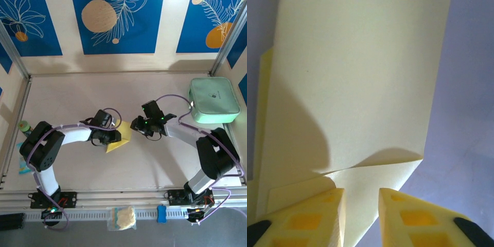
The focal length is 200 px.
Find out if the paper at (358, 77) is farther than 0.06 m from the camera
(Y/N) Y
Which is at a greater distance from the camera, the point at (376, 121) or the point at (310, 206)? the point at (376, 121)
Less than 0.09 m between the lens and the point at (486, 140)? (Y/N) N
